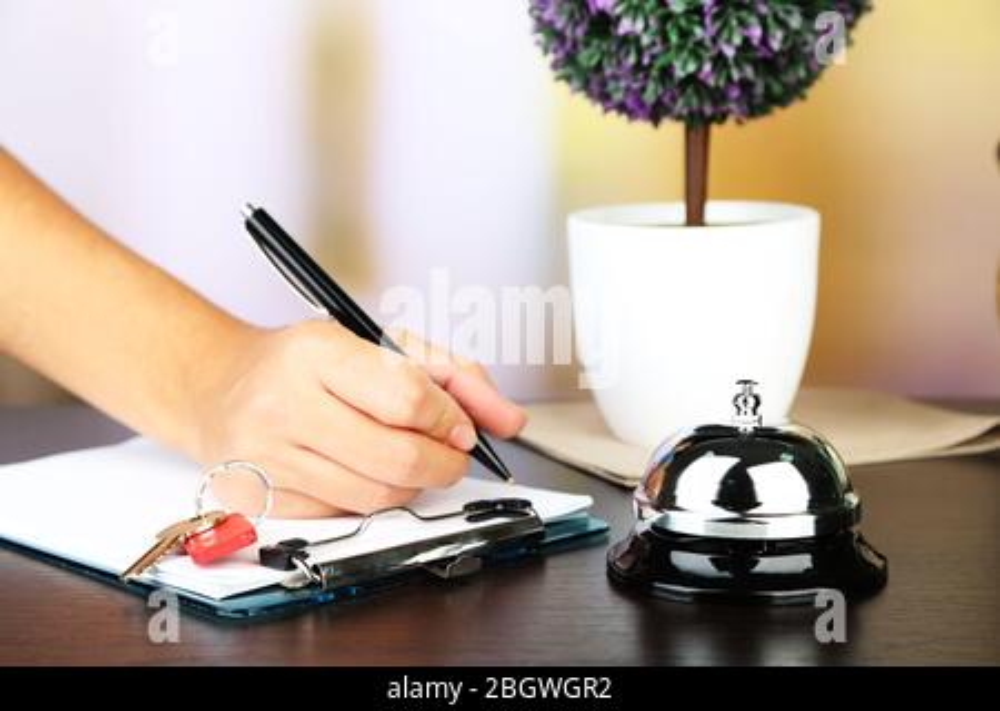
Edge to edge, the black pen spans 0.01 m.
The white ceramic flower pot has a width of 0.11 m.
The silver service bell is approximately 0.07 m in width.
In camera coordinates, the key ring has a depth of 1.02 m.
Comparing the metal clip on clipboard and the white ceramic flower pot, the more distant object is the white ceramic flower pot.
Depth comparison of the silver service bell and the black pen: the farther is the black pen.
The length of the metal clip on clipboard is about 0.10 m.
